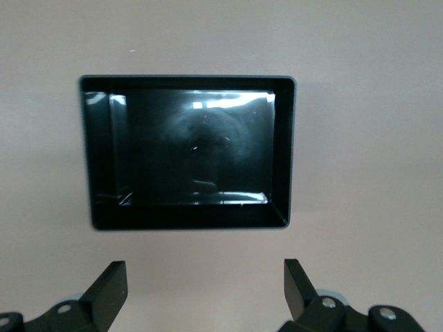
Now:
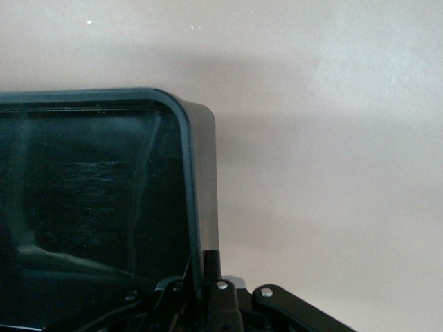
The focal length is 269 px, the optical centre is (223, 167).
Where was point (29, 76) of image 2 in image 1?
out of view
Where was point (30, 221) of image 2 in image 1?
out of view
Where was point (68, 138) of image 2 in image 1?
out of view
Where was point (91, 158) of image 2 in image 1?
out of view
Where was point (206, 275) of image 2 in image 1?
on the gripper
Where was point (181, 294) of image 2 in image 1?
on the gripper
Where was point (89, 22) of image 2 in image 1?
out of view
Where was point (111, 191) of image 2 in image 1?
out of view
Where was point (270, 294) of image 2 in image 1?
on the gripper
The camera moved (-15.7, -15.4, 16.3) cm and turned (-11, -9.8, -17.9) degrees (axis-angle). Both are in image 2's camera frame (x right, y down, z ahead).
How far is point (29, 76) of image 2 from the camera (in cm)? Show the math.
Match in image 1: out of view, so can't triangulate
Depth by eye ~ 38.3 cm
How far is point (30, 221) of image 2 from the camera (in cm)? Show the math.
Match in image 1: out of view, so can't triangulate
Depth by eye ~ 24.0 cm
